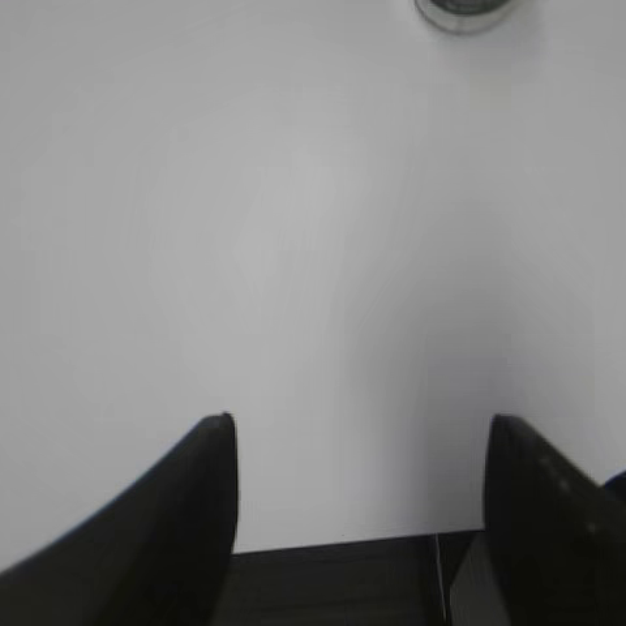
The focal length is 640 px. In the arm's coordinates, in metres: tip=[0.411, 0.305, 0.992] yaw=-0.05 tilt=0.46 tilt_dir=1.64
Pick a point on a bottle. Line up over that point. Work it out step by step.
Bottle: at (462, 22)
Where the gripper would land: (374, 395)
Offset right in the image ≈ 0.046 m
Offset up in the image ≈ 0.199 m
Image right, in the arm's axes = (cos(yaw), sin(yaw)) = (cos(-0.05), sin(-0.05)) = (0.999, -0.050)
Image up, in the arm's axes = (-sin(yaw), cos(yaw)) = (0.050, 0.999)
Move = offset right · image right + offset up · image up = 0.046 · (0.999, -0.050) + 0.199 · (0.050, 0.999) = (0.056, 0.197) m
New position = tip + move = (0.411, 0.305) + (0.056, 0.197) = (0.467, 0.502) m
Length of the move = √(0.056² + 0.197²) = 0.205 m
Lined up before moving (within 0.02 m)? 0.205 ≥ 0.02, so no
